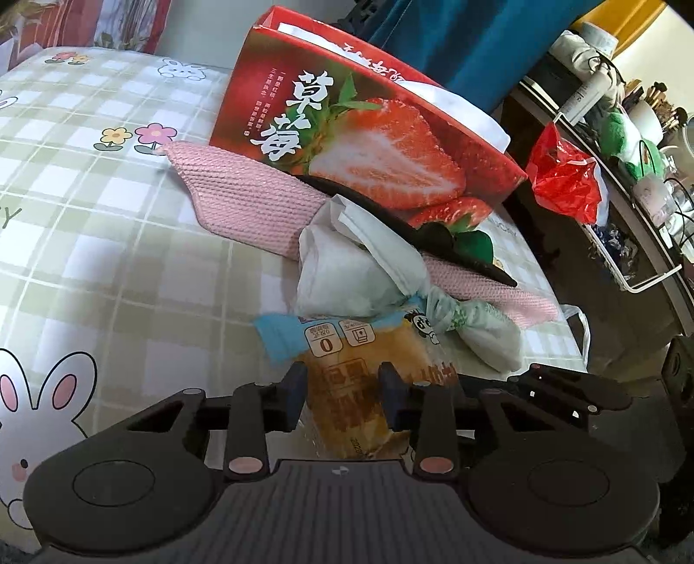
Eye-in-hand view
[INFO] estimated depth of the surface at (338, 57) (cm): 19
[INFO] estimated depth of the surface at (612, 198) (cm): 40
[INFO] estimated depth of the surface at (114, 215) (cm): 18
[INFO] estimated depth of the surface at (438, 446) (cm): 6
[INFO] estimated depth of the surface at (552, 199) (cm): 42
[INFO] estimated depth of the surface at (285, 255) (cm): 23
